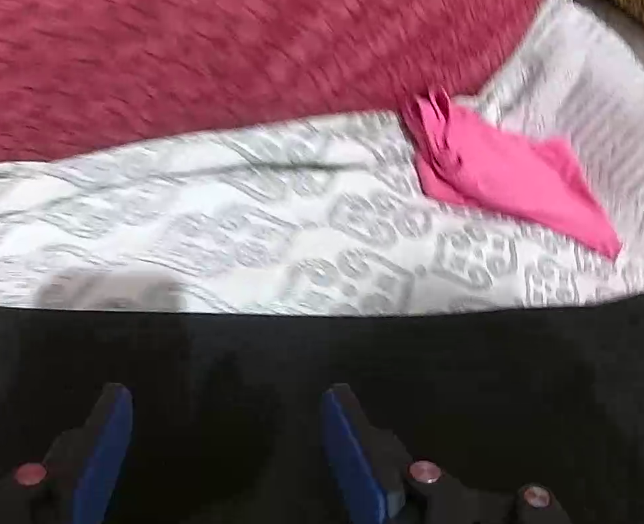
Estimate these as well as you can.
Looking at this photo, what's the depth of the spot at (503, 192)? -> In this image, the depth of the spot at (503, 192) is roughly 41.5 cm.
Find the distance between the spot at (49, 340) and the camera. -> The depth of the spot at (49, 340) is 19.1 cm.
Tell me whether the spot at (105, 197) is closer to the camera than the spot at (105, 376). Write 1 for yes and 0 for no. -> 0
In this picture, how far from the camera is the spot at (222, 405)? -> The estimated depth of the spot at (222, 405) from the camera is 19.9 cm.
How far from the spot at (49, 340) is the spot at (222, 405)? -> The distance from the spot at (222, 405) to the spot at (49, 340) is 10.7 cm.
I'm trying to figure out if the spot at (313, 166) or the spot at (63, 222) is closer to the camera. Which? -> In the depth comparison of the spot at (313, 166) and the spot at (63, 222), the closer one is the spot at (63, 222).
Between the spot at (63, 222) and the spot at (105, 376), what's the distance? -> Going straight from the spot at (63, 222) to the spot at (105, 376) covers 12.4 cm.
